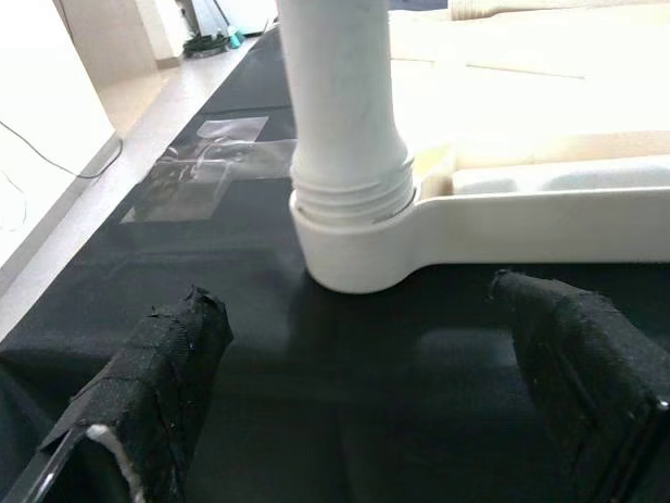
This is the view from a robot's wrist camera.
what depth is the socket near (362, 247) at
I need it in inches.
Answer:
Depth: 8 inches.
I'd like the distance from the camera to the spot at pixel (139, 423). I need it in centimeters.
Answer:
That's 6 centimeters.
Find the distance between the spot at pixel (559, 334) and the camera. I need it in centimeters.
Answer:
The spot at pixel (559, 334) sits about 8 centimeters away.
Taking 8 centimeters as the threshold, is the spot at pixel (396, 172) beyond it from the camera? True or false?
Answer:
true
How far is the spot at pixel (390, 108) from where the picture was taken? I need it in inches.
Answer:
The camera is 7 inches from the spot at pixel (390, 108).
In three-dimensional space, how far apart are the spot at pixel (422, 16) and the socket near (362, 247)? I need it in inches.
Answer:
Around 15 inches, point to point.
